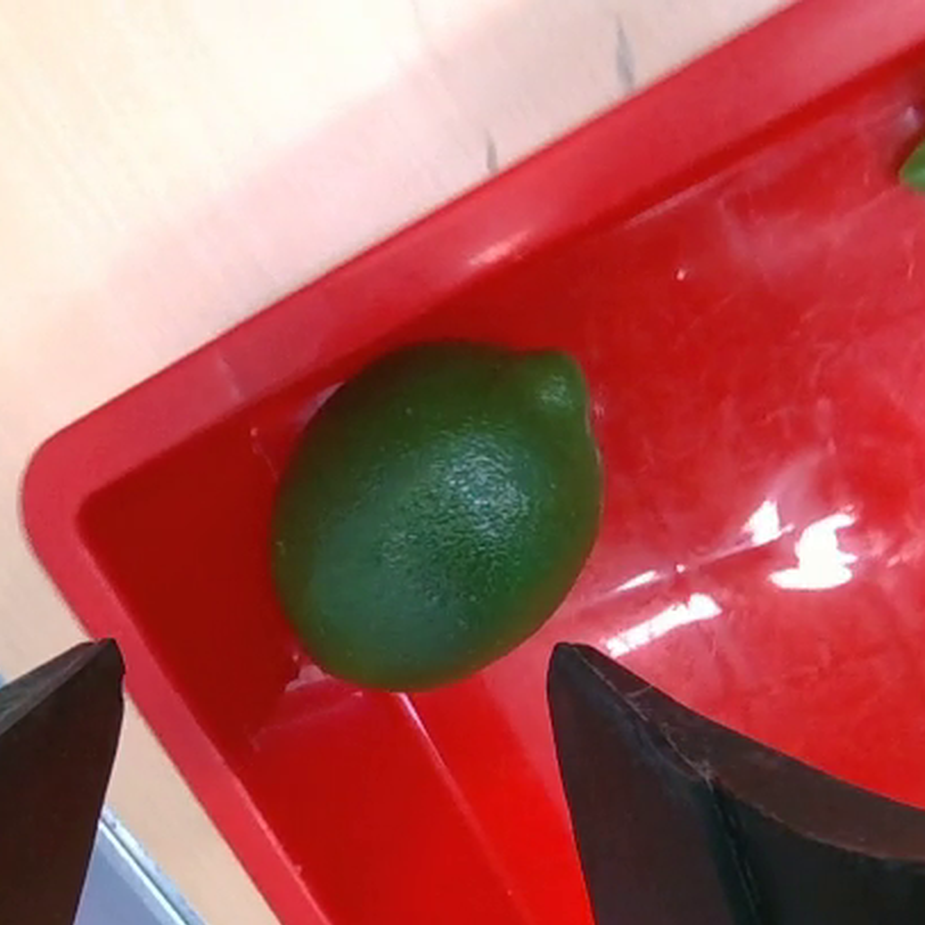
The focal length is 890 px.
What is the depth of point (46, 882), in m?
0.12
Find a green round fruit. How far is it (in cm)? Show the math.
Location: (436, 513)
Edge pixels: (436, 345), (436, 686)
Apparent size = 686 − 345 = 341 px
True size ≈ 7.1 cm
Depth = focal length × true size / apparent size = 890 × 7.1 / 341 = 18.5 cm
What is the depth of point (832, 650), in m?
0.22
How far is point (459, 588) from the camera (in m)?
0.17
